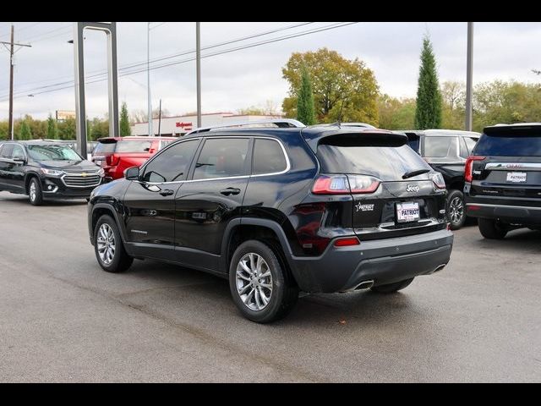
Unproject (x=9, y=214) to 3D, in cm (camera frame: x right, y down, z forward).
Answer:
(-614, 27, 1376)

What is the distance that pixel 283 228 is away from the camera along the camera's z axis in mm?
4852

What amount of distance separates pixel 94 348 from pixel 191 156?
2.34m

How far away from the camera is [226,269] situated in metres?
5.46

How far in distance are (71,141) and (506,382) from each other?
3520 cm

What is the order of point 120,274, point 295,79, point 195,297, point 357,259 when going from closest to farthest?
point 357,259 < point 195,297 < point 120,274 < point 295,79

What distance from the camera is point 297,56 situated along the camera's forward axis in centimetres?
6769

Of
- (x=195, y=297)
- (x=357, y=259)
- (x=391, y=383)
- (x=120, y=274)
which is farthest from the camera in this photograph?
(x=120, y=274)

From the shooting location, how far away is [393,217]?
4.96m

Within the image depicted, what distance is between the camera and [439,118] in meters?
24.7

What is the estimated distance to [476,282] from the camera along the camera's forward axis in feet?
22.1

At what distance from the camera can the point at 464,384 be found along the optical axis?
149 inches

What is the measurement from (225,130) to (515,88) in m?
63.0

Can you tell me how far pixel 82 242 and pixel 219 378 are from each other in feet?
21.0

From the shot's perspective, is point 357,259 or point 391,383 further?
point 357,259

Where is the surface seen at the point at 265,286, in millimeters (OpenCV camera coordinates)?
(-40, 720, 5059)

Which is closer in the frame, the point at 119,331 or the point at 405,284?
the point at 119,331

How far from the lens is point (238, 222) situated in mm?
5207

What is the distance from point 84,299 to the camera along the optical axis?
19.5 ft

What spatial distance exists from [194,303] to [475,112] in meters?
66.6

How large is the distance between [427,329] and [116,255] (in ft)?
12.5

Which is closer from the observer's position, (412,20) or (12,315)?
(12,315)

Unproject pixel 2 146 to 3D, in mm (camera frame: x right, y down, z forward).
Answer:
(-7972, -1675, 17422)
